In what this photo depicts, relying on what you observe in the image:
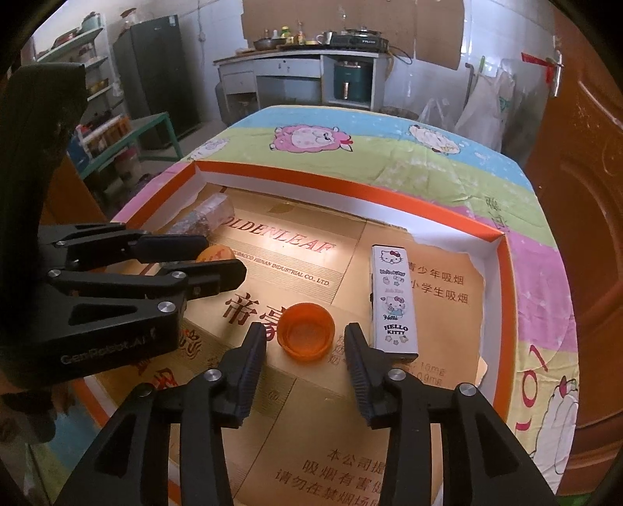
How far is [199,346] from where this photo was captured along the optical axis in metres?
0.131

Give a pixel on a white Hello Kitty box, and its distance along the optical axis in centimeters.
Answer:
(393, 298), 13.0 centimeters

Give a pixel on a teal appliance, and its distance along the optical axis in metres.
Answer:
(352, 80), 1.157 metres

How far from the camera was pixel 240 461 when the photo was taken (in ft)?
0.305

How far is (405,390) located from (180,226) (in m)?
0.183

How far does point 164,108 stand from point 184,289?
265.0 centimetres

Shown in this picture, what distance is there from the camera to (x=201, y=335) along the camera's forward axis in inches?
5.29

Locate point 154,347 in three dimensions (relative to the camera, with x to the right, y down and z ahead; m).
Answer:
(-0.053, 0.028, 0.068)

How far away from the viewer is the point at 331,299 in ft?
0.479

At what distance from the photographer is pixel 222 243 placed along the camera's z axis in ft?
0.600

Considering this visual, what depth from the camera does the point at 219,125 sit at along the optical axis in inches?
82.72

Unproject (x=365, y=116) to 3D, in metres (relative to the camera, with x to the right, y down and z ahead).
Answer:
(0.103, -0.267, 0.360)

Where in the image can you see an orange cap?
[308, 334]

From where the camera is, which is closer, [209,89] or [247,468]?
[247,468]

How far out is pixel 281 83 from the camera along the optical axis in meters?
1.466

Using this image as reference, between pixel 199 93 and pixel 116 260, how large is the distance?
2855mm

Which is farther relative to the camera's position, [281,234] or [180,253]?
[281,234]

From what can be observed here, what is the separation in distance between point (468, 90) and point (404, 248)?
183.6 cm

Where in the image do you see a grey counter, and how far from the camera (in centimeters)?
[296, 70], 113.9 centimeters

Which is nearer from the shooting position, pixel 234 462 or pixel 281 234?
pixel 234 462

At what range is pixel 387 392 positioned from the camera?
0.072m
